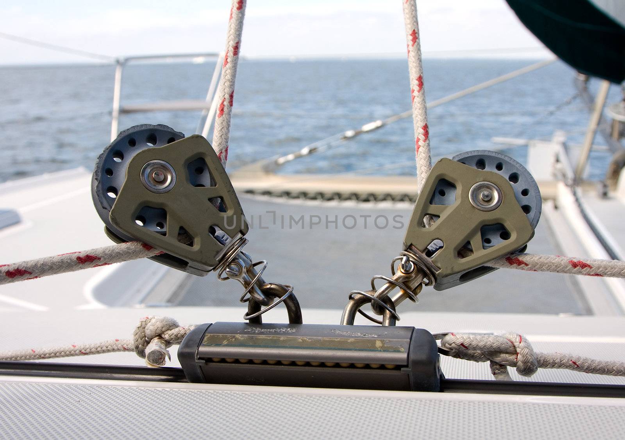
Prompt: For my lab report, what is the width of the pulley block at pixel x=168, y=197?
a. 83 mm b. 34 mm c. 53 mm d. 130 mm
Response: a. 83 mm

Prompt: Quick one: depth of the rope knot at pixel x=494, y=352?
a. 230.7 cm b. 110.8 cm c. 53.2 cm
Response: c. 53.2 cm

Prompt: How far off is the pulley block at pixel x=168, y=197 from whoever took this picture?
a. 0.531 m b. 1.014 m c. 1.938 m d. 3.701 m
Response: a. 0.531 m

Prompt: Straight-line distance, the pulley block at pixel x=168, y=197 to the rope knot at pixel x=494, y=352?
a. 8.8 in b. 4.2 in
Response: a. 8.8 in

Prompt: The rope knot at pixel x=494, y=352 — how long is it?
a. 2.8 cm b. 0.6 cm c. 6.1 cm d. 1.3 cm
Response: c. 6.1 cm

